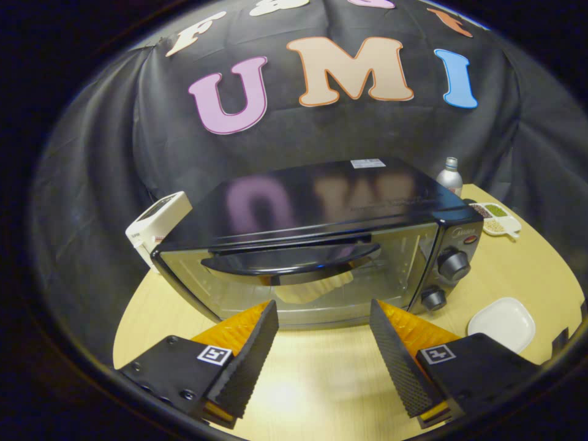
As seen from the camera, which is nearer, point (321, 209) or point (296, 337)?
point (321, 209)

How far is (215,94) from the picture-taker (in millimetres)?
507

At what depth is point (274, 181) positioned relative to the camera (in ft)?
0.92

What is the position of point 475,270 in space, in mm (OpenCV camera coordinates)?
(330, 105, 246)

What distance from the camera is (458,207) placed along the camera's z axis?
0.14m

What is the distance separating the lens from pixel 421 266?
0.517 ft

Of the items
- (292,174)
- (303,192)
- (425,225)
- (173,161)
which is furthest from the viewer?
(173,161)

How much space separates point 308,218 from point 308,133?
50.4 cm

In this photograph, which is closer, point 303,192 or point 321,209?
point 321,209

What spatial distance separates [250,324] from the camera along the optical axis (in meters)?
0.10

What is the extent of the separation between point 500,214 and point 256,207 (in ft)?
1.97

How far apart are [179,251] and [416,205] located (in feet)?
0.74

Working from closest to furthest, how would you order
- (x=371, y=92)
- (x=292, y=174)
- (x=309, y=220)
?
(x=309, y=220) < (x=292, y=174) < (x=371, y=92)

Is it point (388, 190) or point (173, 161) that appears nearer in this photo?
point (388, 190)

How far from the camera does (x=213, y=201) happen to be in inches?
10.48

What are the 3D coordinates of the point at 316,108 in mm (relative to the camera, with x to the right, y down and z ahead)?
(52, -388, 513)

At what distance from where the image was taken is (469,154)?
492 mm

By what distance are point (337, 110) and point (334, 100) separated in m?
0.04

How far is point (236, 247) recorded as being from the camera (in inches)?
6.15

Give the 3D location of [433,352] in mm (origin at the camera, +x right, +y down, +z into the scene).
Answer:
(54, 63, 50)

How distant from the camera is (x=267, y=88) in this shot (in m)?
0.49

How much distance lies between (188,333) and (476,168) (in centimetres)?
105.9

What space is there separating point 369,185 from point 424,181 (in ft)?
0.23
